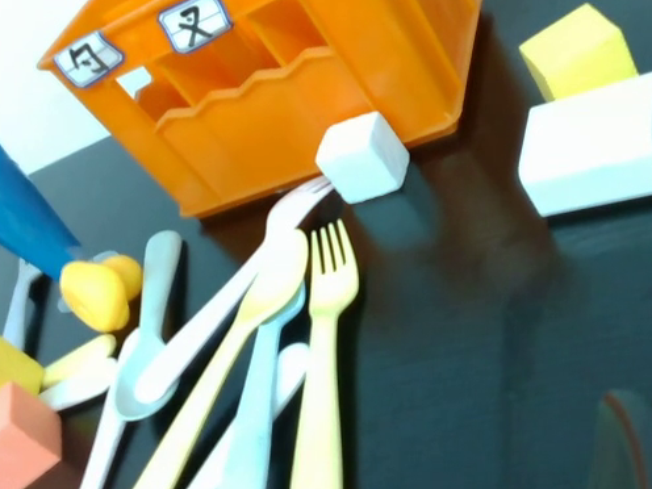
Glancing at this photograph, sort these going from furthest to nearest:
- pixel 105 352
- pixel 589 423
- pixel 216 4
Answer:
pixel 105 352 → pixel 216 4 → pixel 589 423

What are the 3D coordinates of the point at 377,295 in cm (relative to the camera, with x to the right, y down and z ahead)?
(2.4, 2.4, 37.0)

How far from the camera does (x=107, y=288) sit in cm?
45.4

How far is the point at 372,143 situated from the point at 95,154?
1.166 feet

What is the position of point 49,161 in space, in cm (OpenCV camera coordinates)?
(-25.6, -7.7, 74.3)

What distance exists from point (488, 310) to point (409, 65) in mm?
143

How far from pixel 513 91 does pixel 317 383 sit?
196mm

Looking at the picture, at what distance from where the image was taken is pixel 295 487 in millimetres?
301

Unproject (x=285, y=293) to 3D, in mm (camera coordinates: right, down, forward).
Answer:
(-20, 24, 389)

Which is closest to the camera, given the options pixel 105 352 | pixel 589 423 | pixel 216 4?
pixel 589 423

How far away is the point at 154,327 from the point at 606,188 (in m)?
0.25

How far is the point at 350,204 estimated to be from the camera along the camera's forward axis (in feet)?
1.43

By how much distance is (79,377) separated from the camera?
0.45 m

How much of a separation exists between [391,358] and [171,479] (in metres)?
0.11

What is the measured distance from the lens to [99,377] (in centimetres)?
43.7

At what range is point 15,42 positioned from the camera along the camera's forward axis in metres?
0.65

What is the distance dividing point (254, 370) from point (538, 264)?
0.438 feet

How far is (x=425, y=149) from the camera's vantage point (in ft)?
1.42

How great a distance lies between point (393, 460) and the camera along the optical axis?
0.987 ft

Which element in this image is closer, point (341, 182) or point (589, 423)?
point (589, 423)

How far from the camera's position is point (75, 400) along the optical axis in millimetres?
437

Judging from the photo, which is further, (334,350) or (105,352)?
(105,352)
